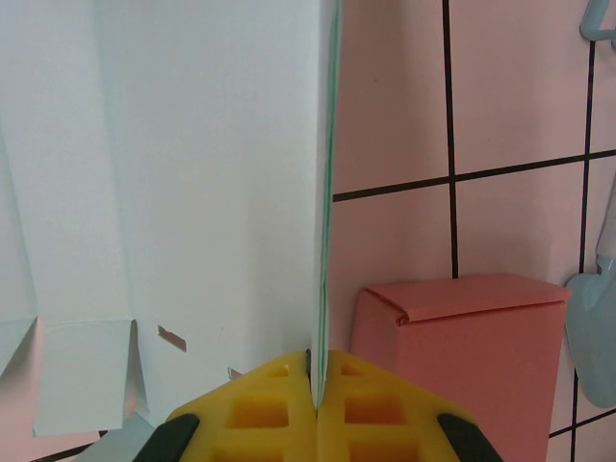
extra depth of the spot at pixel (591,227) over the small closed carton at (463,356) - 0.068 m
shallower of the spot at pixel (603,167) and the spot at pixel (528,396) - the spot at pixel (528,396)
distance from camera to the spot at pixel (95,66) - 0.142 m
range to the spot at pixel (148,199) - 0.141 m
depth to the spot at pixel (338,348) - 0.211 m
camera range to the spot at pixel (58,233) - 0.151 m
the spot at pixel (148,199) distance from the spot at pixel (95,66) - 0.054 m
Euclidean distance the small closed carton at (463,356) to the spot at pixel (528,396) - 0.054 m
